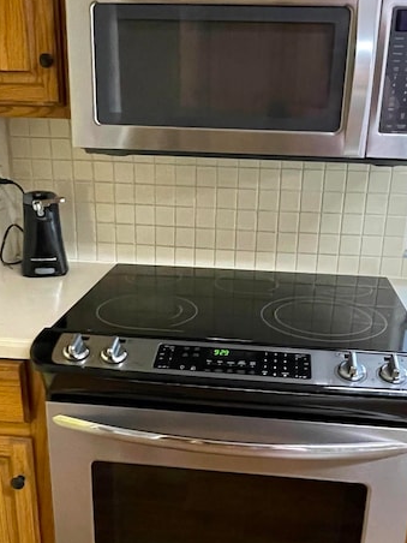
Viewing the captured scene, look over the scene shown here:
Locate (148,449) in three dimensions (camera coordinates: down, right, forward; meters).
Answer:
(0.38, -0.12, 1.25)

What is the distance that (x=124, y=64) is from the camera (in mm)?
1363

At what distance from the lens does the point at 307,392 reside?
114cm

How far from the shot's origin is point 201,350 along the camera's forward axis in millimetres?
1243

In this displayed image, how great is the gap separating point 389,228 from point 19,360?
1103mm

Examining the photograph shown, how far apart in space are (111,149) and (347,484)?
0.92 m

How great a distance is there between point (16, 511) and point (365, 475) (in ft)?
2.71

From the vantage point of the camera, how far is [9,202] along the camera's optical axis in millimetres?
1837

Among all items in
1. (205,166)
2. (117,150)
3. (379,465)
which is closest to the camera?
(379,465)

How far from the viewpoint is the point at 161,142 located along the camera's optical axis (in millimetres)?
1388

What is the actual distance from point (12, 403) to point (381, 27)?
1.13 metres

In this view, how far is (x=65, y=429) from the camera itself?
128 cm

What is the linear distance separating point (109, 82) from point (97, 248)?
0.63 metres

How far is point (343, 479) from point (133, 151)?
87 centimetres

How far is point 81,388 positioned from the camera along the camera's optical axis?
1.25 metres

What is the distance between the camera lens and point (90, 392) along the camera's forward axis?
1254 mm

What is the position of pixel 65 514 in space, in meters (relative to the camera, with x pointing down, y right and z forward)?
(0.56, -0.32, 1.34)

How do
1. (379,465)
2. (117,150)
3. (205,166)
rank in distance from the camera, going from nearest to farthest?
1. (379,465)
2. (117,150)
3. (205,166)

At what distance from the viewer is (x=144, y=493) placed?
4.30 feet

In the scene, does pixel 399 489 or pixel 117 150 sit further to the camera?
pixel 117 150

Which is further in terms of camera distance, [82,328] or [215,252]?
[215,252]

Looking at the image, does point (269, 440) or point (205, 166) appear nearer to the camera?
point (269, 440)

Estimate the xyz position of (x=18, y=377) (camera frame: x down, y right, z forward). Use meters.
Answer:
(0.23, -0.40, 1.31)
